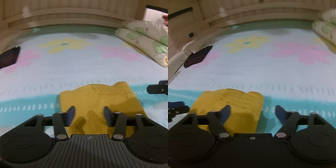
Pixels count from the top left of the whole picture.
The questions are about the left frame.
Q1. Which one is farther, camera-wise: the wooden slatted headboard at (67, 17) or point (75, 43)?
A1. wooden slatted headboard at (67, 17)

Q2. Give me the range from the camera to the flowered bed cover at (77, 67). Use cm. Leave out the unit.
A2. 37.0

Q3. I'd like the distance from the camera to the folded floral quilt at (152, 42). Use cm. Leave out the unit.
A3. 48.1

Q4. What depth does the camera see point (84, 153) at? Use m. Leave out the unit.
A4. 0.046

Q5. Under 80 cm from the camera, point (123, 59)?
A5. Yes

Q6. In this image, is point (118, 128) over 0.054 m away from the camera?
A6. Yes

